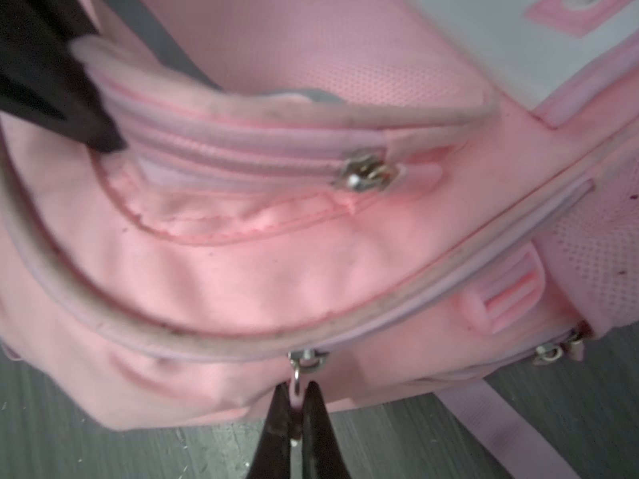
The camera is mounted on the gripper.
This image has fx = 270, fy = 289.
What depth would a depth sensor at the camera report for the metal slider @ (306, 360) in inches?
3.3 inches.
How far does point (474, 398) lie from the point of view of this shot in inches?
6.3 inches.
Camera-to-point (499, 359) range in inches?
4.9 inches.
